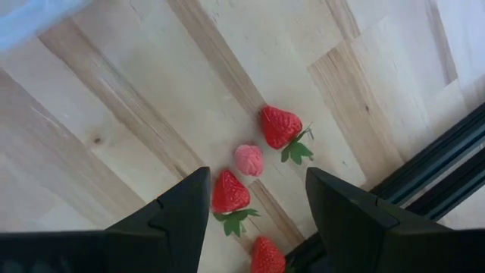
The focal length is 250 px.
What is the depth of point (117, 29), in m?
0.168
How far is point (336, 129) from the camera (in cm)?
23.1
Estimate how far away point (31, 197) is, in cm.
18.6
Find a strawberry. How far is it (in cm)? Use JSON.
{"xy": [268, 262], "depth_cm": 22.7}
